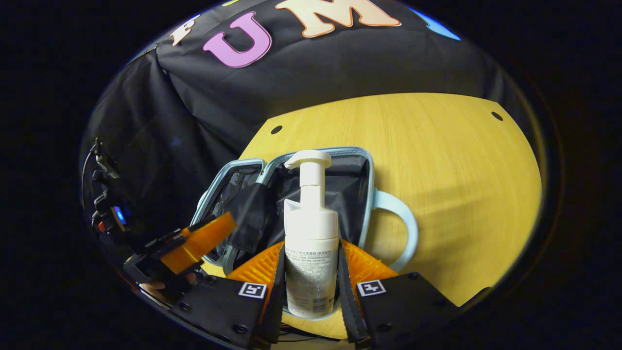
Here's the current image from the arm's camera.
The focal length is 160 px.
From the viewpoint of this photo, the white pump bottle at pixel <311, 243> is 0.109 m away.
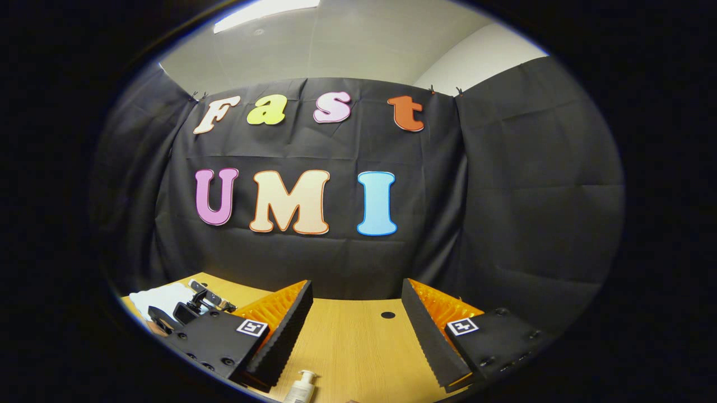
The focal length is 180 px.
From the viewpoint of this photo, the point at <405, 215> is 0.765 m away.
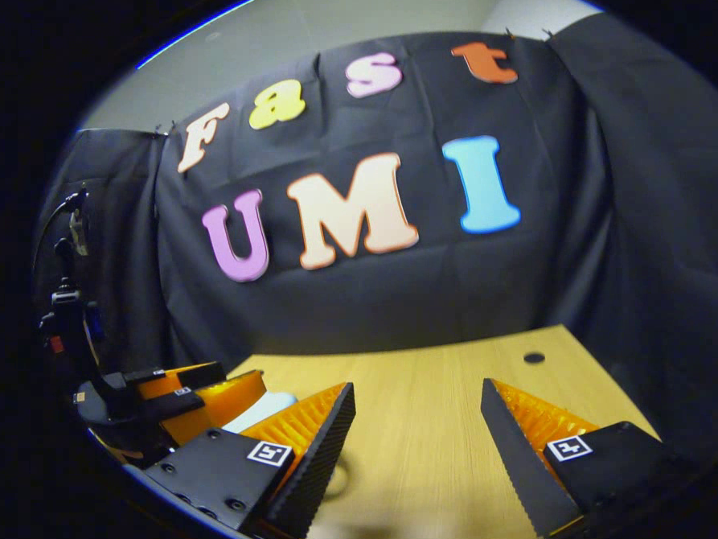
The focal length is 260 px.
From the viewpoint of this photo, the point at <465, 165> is 0.608 m away.
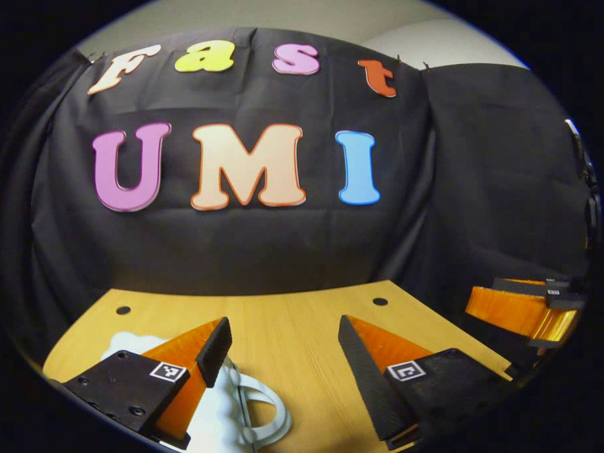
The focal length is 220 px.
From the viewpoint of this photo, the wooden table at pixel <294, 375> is 0.307 m away.
